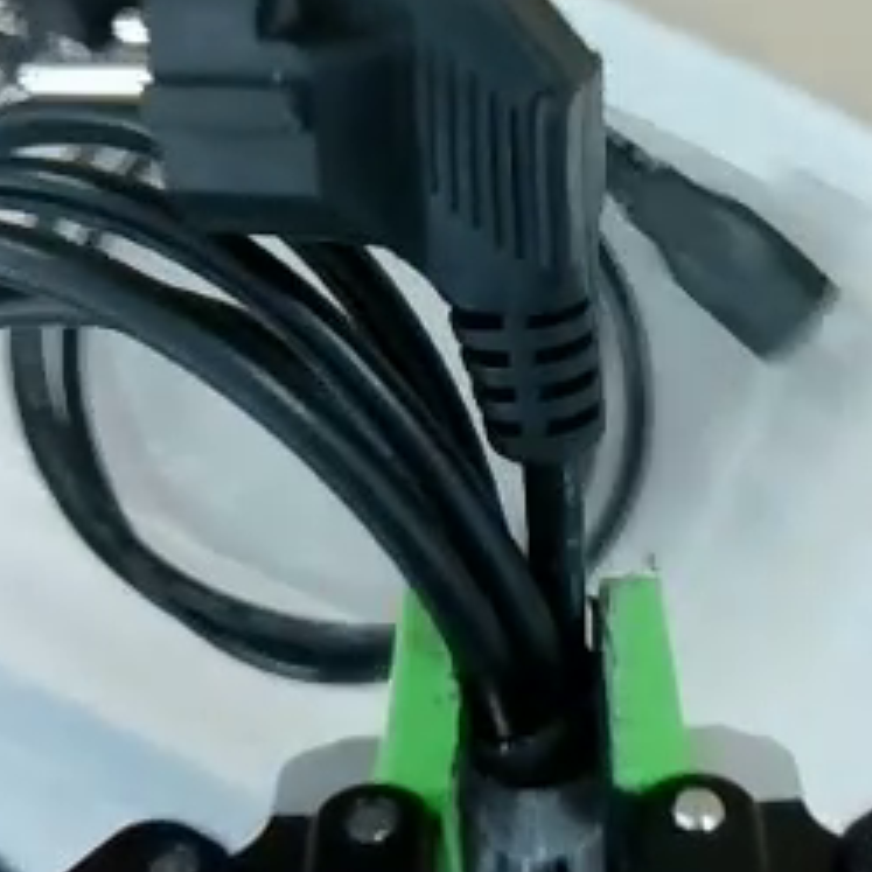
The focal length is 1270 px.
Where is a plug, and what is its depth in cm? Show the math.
Position in the image: (726, 253)
Endpoints: (668, 273), (740, 201)
Apparent size = sqrt((740 - 668)^2 + (273 - 201)^2) = 102 px
True size ≈ 2.1 cm
Depth = focal length * true size / apparent size = 1270 * 2.1 / 102 = 26.1 cm
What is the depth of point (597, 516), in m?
0.276
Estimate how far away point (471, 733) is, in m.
0.129
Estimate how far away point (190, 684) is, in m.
0.320
